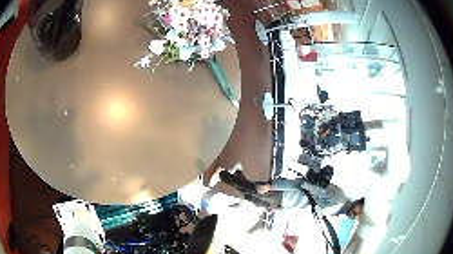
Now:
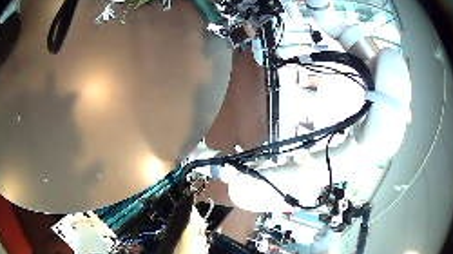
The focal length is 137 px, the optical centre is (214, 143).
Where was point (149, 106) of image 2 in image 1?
[163, 141]
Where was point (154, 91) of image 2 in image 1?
[169, 131]
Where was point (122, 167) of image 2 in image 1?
[130, 180]
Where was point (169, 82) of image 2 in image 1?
[181, 127]
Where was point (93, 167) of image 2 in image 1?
[109, 173]
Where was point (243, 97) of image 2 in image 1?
[248, 147]
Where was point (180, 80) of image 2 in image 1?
[190, 127]
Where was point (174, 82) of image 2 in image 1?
[185, 128]
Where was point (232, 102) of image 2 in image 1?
[237, 151]
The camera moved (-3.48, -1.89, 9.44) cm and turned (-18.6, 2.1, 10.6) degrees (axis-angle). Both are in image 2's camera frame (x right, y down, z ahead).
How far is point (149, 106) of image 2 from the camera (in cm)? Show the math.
Same point in image 1: (163, 141)
Lens distortion: too large to triangulate
Depth by eye ≈ 29.2 cm
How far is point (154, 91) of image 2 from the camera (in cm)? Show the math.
Same point in image 1: (169, 131)
Lens distortion: too large to triangulate
Depth by eye ≈ 29.5 cm
